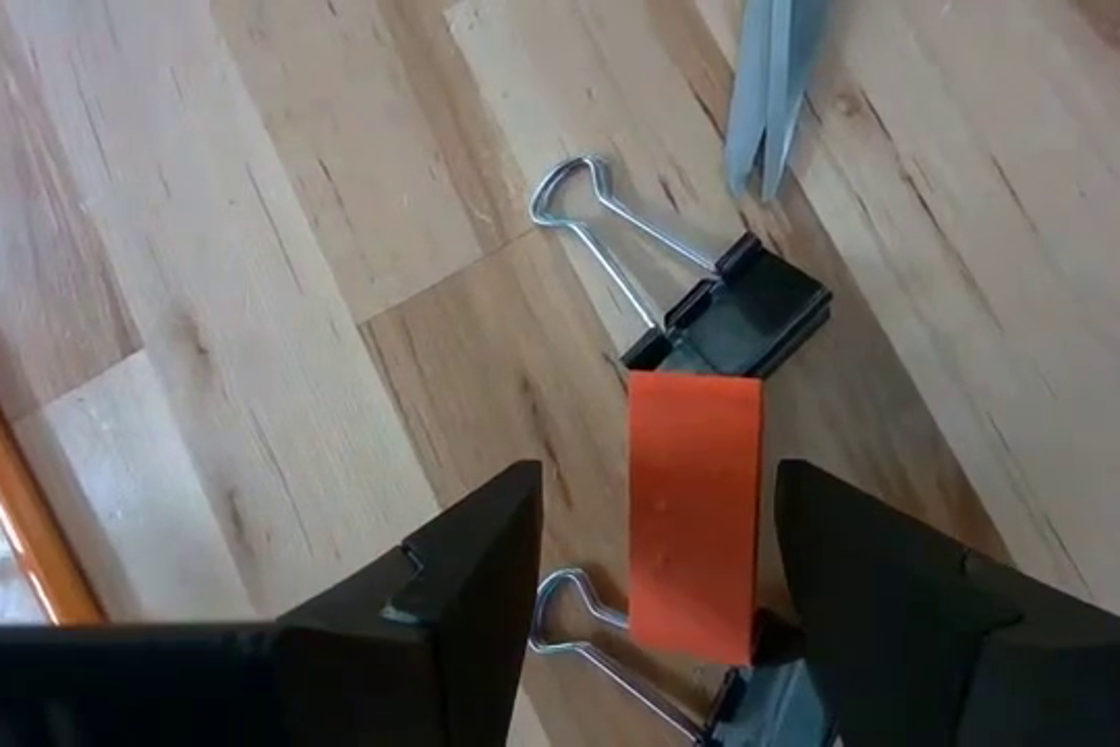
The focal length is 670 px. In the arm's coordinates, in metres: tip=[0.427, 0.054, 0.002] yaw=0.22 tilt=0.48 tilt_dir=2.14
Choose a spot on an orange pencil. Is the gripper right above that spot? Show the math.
Orange pencil: pixel (48, 563)
Spot straight below the gripper: (674, 496)
Offset right in the picture ≈ -0.130 m
Offset up in the picture ≈ -0.016 m
Picture right, in the arm's axes = (cos(yaw), sin(yaw)) = (cos(0.22), sin(0.22)) = (0.976, 0.218)
Picture up, in the arm's axes = (-sin(yaw), cos(yaw)) = (-0.218, 0.976)
Move = offset right × picture right + offset up × picture up = -0.130 × (0.976, 0.218) + (-0.016) × (-0.218, 0.976) = (-0.123, -0.044) m
Target = tip + move = (0.427, 0.054) + (-0.123, -0.044) = (0.304, 0.010) m
Length of the move = √((-0.123)² + (-0.044)²) = 0.131 m
Lined up (within 0.02 m)? 0.131 ≥ 0.02, so no
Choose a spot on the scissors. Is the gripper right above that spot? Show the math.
Scissors: pixel (780, 34)
Spot straight below the gripper: (674, 496)
Offset right in the picture ≈ 0.020 m
Offset up in the picture ≈ 0.084 m
Picture right, in the arm's axes = (cos(yaw), sin(yaw)) = (cos(0.22), sin(0.22)) = (0.976, 0.218)
Picture up, in the arm's axes = (-sin(yaw), cos(yaw)) = (-0.218, 0.976)
Move = offset right × picture right + offset up × picture up = 0.020 × (0.976, 0.218) + 0.084 × (-0.218, 0.976) = (0.001, 0.086) m
Target = tip + move = (0.427, 0.054) + (0.001, 0.086) = (0.428, 0.140) m
Length of the move = √(0.001² + 0.086²) = 0.086 m
Lined up (within 0.02 m)? 0.086 ≥ 0.02, so no
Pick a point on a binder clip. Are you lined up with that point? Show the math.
Binder clip: pixel (747, 314)
Spot straight below the gripper: (674, 496)
Offset right in the picture ≈ 0.012 m
Offset up in the picture ≈ 0.030 m
Picture right, in the arm's axes = (cos(yaw), sin(yaw)) = (cos(0.22), sin(0.22)) = (0.976, 0.218)
Picture up, in the arm's axes = (-sin(yaw), cos(yaw)) = (-0.218, 0.976)
Move = offset right × picture right + offset up × picture up = 0.012 × (0.976, 0.218) + 0.030 × (-0.218, 0.976) = (0.005, 0.032) m
Target = tip + move = (0.427, 0.054) + (0.005, 0.032) = (0.432, 0.086) m
Length of the move = √(0.005² + 0.032²) = 0.032 m
Lined up (within 0.02 m)? 0.032 ≥ 0.02, so no
